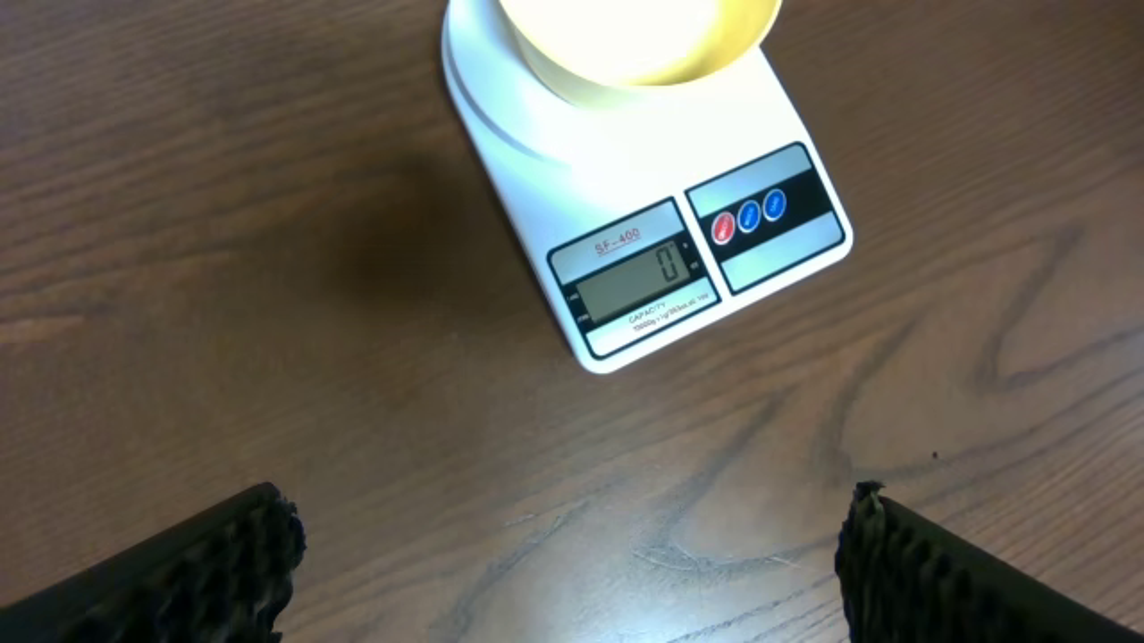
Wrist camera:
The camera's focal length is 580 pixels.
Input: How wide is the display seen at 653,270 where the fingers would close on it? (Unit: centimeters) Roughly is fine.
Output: Best guess: 2cm.
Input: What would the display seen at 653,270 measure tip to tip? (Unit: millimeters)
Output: 50mm or so.
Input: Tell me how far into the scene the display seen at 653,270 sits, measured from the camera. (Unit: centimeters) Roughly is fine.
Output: Roughly 27cm.
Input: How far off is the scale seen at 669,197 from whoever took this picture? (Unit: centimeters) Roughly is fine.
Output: Roughly 27cm.
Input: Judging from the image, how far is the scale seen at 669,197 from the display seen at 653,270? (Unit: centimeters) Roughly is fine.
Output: ~4cm
